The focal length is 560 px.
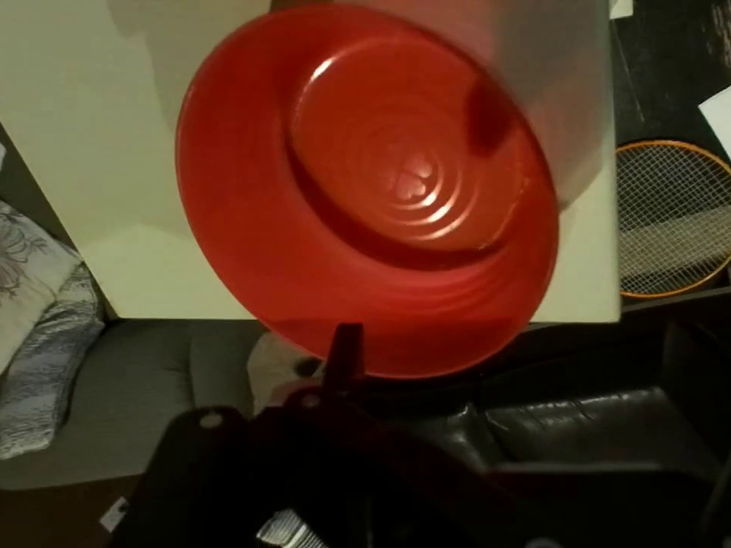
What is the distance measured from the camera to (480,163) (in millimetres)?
188

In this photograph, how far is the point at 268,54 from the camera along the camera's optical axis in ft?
0.573

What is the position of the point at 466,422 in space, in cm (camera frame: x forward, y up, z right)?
(138.9, -37.4, 25.5)

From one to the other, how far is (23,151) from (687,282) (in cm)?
99.2

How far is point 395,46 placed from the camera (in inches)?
6.99

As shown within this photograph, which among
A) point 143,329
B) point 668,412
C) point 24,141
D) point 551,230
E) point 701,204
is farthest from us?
point 143,329

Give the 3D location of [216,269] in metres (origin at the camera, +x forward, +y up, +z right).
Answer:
(0.202, 0.002, -0.052)

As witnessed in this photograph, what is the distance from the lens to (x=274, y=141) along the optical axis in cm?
21.0

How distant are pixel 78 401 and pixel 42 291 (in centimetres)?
30.2

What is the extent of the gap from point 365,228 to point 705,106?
0.791m

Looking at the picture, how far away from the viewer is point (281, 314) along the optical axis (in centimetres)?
21.2

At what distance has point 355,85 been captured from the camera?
0.629 feet

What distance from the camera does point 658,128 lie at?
0.828 m

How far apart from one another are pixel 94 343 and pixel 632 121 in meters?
1.433

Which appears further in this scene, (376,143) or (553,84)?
(376,143)

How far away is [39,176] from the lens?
0.278m

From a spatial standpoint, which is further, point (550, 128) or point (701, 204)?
point (701, 204)

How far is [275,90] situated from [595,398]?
1.210 metres

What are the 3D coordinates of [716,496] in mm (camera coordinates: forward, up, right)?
(74, -31, 49)

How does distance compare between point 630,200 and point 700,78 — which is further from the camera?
point 630,200

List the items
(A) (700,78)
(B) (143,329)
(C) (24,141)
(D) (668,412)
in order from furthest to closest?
1. (B) (143,329)
2. (D) (668,412)
3. (A) (700,78)
4. (C) (24,141)

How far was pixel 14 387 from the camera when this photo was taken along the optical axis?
148.6 cm

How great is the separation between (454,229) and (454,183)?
18 millimetres
